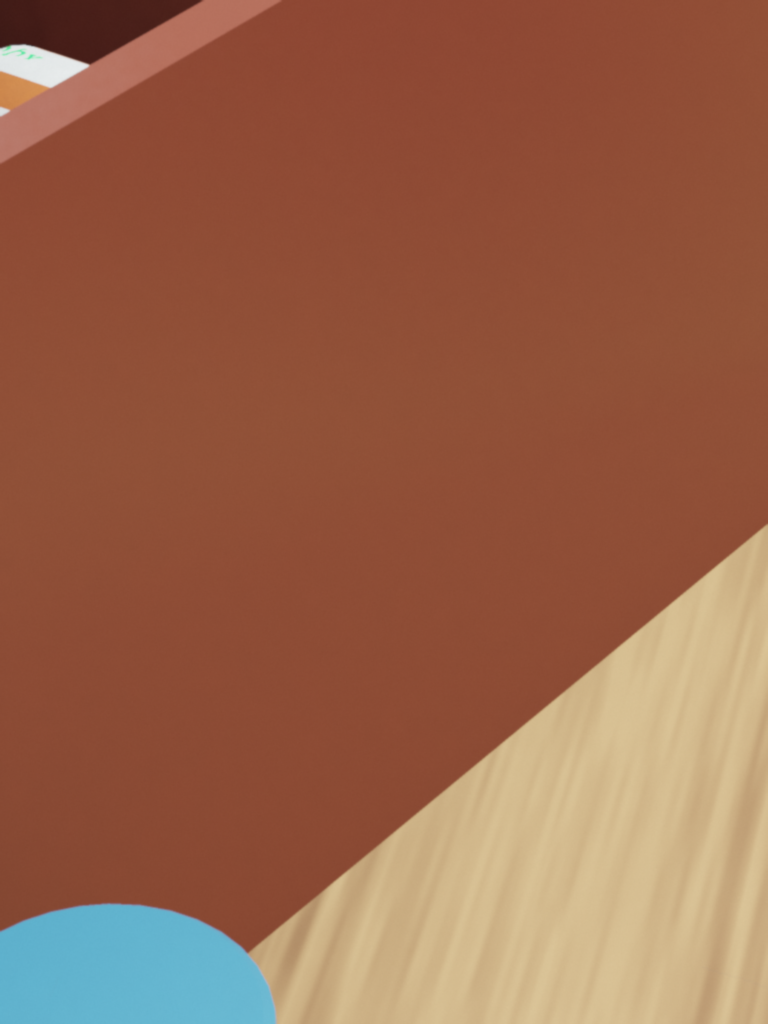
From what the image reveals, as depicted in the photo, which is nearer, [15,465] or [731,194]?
[15,465]

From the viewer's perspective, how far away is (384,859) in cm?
72.7

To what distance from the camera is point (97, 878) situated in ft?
2.14

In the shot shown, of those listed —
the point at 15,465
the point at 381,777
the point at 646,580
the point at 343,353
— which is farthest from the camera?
the point at 646,580

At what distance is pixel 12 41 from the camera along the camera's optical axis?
37.22 inches

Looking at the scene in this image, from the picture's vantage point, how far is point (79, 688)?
62.4 cm

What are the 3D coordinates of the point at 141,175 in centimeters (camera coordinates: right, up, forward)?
(-4.4, 6.1, 58.2)

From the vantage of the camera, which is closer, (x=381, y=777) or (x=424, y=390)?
(x=424, y=390)

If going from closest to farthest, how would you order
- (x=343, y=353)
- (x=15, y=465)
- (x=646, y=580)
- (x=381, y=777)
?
(x=15, y=465), (x=343, y=353), (x=381, y=777), (x=646, y=580)

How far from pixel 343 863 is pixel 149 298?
6.95 inches

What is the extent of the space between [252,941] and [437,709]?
0.226 feet

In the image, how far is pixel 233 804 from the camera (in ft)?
2.23

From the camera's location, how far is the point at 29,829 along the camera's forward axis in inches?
24.74

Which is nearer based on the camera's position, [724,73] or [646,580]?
[724,73]

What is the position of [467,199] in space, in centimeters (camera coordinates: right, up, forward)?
(1.7, 6.5, 66.3)

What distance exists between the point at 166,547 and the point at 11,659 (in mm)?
42

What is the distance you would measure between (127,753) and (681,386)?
185mm

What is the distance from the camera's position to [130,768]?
64.6 centimetres

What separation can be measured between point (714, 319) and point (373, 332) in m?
0.13

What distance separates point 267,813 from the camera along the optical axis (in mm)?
691

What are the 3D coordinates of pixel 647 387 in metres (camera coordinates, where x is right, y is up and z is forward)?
(0.062, 0.029, 0.746)

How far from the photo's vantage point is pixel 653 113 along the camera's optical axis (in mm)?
705

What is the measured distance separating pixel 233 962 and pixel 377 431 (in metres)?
0.15
